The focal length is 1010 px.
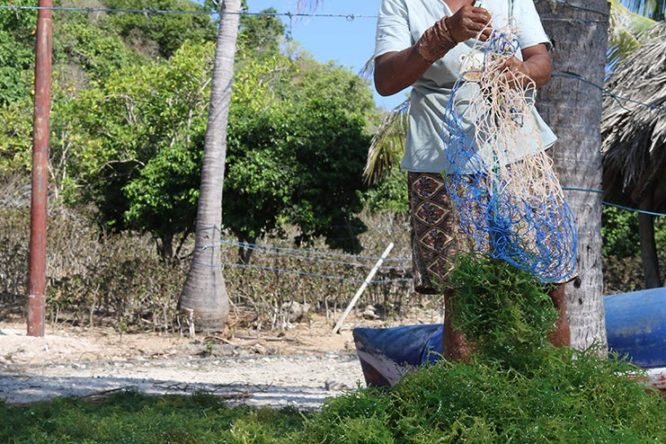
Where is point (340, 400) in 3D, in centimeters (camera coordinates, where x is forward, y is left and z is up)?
(324, -2, -57)

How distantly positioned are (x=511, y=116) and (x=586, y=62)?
1641 mm

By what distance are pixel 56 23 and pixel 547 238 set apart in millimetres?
32422

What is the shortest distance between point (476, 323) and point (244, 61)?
88.5 ft

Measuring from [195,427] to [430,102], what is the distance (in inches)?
87.2

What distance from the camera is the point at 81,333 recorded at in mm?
13279

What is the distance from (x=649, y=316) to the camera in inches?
222

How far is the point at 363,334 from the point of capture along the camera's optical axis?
6.31 metres

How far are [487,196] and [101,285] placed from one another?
11.1 metres

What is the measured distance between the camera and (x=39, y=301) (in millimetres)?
12163

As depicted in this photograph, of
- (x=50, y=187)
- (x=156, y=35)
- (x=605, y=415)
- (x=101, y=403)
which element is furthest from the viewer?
(x=156, y=35)

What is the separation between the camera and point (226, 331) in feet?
44.4

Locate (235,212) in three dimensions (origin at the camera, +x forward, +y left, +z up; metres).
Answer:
(16.01, 1.53, 0.15)

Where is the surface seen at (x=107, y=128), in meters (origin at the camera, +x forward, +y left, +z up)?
(19.61, 4.35, 1.82)

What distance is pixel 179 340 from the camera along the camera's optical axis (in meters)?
12.9

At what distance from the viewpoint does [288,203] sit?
51.0 ft

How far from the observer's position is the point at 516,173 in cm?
334

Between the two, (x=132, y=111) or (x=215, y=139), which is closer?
(x=215, y=139)

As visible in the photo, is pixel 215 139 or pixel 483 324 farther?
pixel 215 139

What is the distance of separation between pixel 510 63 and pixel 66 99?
2359 centimetres

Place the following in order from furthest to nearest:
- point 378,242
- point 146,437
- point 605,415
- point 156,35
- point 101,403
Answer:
point 156,35, point 378,242, point 101,403, point 146,437, point 605,415

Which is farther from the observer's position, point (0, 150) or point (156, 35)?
point (156, 35)

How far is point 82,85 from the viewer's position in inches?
1228
